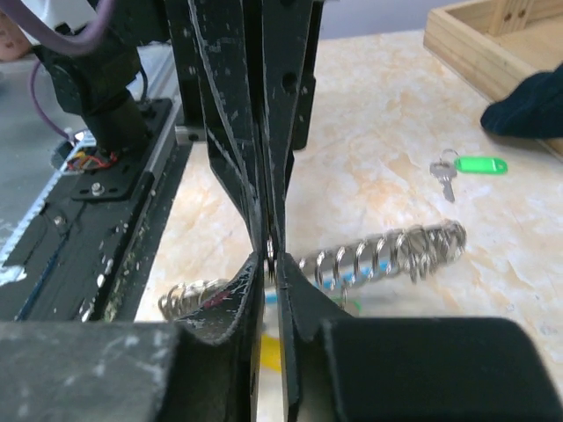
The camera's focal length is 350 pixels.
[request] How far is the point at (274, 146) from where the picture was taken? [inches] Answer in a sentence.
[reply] The distance between the lens and the point at (274, 146) is 6.0 inches.
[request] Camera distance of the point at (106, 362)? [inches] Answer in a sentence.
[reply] The point at (106, 362) appears at a camera distance of 1.2 inches.
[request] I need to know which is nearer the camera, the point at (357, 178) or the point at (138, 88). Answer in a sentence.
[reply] From the camera's viewpoint, the closer of the point at (357, 178) and the point at (138, 88) is the point at (357, 178).
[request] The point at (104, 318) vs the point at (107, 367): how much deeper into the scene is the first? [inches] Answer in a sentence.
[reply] The range offset of the point at (104, 318) beyond the point at (107, 367) is 10.7 inches.
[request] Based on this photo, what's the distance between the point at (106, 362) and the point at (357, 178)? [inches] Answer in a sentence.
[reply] In the real scene, the point at (106, 362) and the point at (357, 178) are separated by 13.4 inches, point to point.
